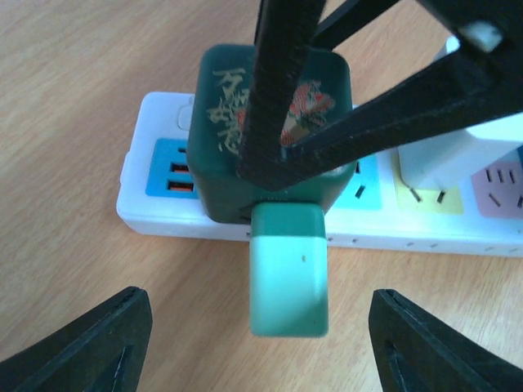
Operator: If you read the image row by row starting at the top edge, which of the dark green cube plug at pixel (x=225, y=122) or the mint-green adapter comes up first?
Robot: The dark green cube plug.
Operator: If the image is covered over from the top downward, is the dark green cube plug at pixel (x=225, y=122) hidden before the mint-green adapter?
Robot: Yes.
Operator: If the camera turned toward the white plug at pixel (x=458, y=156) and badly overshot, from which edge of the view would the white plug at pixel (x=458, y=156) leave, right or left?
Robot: Left.
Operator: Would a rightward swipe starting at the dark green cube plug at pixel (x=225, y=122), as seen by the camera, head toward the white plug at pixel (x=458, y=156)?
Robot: Yes.
